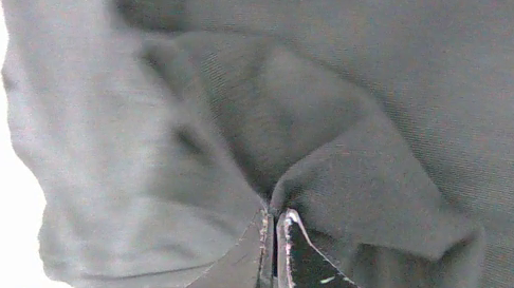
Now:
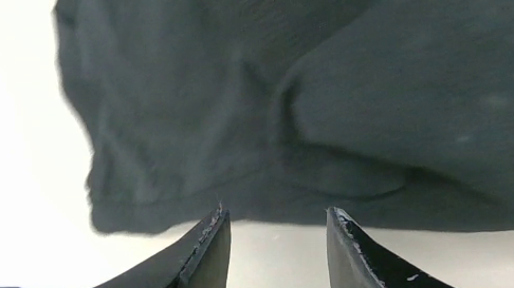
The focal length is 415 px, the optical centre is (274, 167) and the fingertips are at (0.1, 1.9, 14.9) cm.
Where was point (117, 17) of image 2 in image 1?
[49, 96]
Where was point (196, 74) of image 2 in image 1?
[116, 169]
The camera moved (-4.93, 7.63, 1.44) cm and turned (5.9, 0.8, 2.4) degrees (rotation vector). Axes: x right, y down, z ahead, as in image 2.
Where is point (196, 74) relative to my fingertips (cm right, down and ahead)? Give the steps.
In image 1: (116, 169)
Lens distortion: small
With the camera's turn undone = (116, 169) rotated by (-5.9, -0.8, -2.4) degrees = (109, 219)
Shift in y = 219 − 74 = 145 px
Pixels from centre = 219 − 167 = 52 px
Depth = (focal length × move down − pixels from centre × move ahead) ÷ shift = (415 × 7.63 − 52 × 1.44) ÷ 145 = (3166.45 − 74.88) ÷ 145 = 3091.57 ÷ 145 = 21.3 cm
Right of the camera = (x − centre x) × depth ÷ focal length = (196 − 274) × 21.3 ÷ 415 = -4.0 cm
Down from the camera = (y − centre y) × depth ÷ focal length = (74 − 167) × 21.3 ÷ 415 = -4.8 cm
Offset = (right, down, depth) − fingertips = (-4.0, -4.8, 21.3) − (0.1, 1.9, 14.9) = (-4.1, -6.7, 6.4) cm
Between the fingers? no
